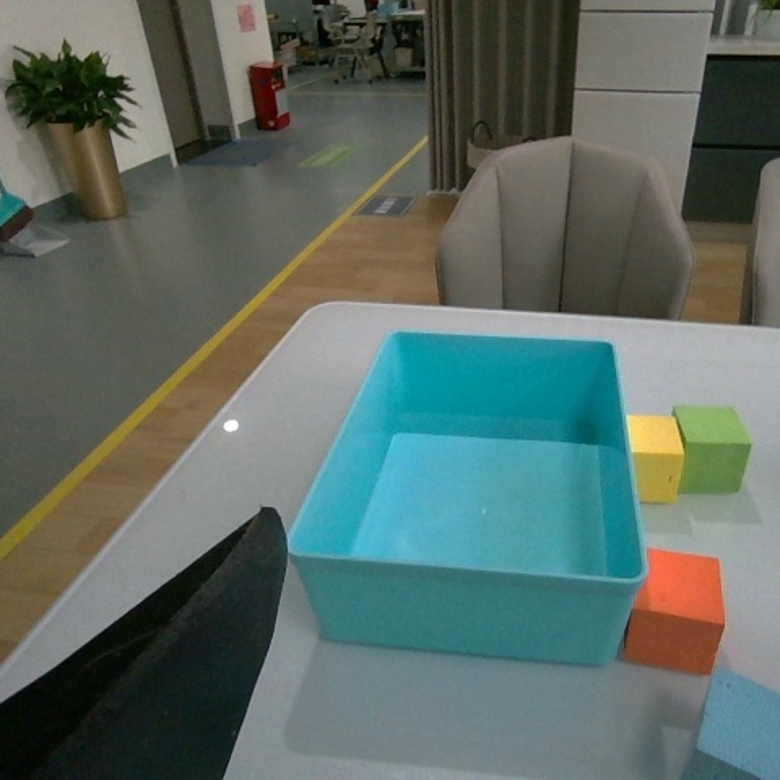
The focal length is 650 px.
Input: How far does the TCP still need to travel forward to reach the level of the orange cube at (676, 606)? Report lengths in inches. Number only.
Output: 8.8
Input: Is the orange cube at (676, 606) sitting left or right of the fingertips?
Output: right
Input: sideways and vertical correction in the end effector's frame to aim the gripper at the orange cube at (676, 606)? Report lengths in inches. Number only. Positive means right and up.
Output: [4.8, -10.3]
